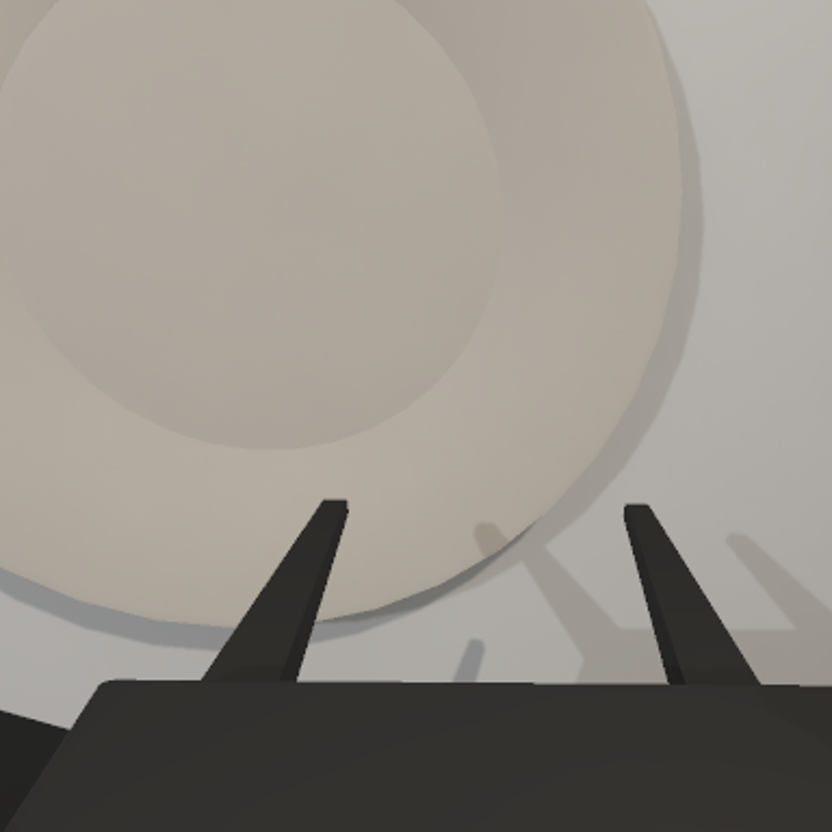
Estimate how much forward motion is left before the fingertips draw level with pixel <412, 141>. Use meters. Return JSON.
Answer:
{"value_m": 0.092}
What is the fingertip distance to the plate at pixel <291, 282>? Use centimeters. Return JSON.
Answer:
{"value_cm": 10.1}
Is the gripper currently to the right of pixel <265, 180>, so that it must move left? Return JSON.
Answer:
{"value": true}
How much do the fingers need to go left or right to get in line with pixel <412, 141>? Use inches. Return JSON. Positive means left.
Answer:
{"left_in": 0.9}
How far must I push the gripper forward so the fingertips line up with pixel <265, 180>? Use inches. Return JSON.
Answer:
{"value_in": 3.2}
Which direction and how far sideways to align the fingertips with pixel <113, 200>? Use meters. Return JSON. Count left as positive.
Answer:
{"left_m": 0.112}
